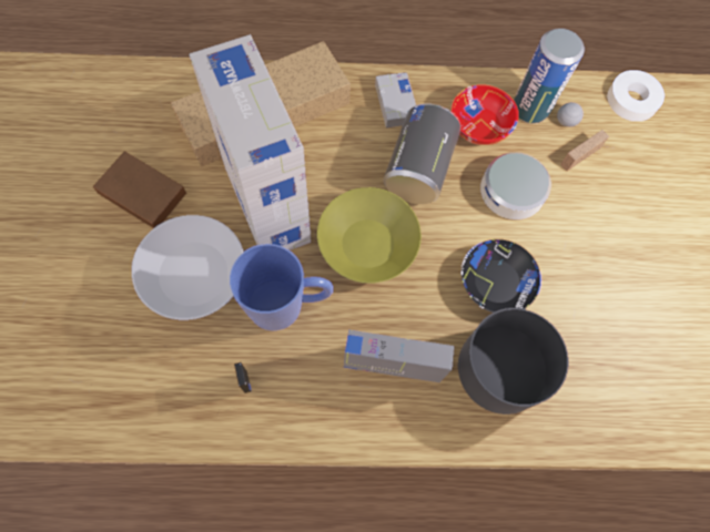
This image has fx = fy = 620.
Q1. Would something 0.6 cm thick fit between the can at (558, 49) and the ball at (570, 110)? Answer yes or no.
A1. yes

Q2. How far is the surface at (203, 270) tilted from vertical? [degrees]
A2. 90

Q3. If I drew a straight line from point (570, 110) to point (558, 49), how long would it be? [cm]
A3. 11.5

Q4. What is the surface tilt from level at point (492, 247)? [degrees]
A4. 46

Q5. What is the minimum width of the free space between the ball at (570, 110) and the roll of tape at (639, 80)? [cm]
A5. 5.6

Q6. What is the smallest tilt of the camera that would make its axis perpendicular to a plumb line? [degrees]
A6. 69

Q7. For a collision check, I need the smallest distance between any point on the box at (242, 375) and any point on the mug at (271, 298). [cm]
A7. 4.9

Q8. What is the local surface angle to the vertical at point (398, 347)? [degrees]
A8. 90

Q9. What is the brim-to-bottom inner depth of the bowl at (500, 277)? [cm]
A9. 2.0

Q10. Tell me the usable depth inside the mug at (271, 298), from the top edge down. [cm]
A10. 9.7

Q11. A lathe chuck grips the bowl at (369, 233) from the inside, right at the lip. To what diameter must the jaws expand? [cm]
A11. 12.5

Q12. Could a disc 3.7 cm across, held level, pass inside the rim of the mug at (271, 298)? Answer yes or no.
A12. yes

